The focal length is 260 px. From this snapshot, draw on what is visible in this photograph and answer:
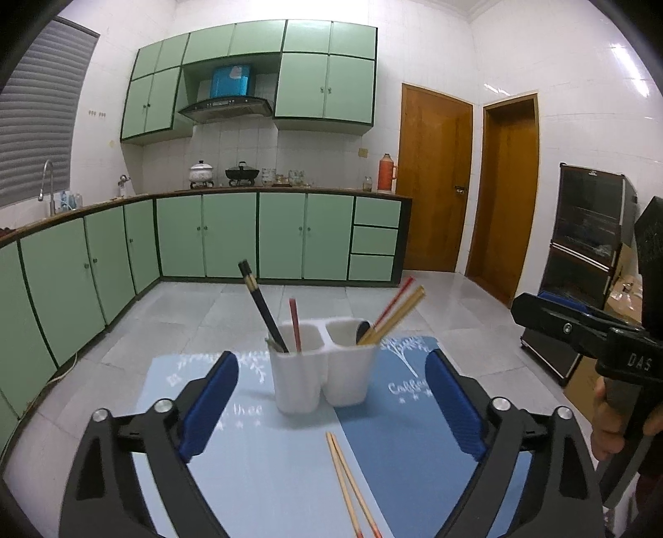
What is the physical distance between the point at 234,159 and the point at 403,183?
66.52 inches

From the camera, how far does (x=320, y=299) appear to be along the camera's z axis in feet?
6.181

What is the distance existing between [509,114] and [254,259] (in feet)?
9.664

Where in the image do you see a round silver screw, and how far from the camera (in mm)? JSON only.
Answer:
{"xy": [163, 406], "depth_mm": 68}

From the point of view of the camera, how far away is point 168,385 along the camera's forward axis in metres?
0.344

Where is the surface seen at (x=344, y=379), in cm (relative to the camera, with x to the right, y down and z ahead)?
(1.9, 13.8, 33.7)

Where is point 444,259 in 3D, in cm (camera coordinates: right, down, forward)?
(130.6, -25.6, 272.1)

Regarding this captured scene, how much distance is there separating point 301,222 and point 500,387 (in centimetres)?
172.9

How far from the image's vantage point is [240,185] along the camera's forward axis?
6.454 feet

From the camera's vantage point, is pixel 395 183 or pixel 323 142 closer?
pixel 323 142

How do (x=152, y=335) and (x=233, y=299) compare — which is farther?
(x=233, y=299)

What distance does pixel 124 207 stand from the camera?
1.285 metres

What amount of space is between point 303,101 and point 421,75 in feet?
4.704

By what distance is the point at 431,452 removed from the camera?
27.6 centimetres

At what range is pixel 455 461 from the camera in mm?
256

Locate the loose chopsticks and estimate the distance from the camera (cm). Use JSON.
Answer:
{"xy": [350, 484], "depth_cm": 23.5}

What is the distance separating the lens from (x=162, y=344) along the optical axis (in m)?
1.174

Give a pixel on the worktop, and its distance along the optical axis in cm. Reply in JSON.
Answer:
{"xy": [269, 476], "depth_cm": 23.7}

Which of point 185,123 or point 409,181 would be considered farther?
point 409,181

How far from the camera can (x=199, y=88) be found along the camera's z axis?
1757 millimetres
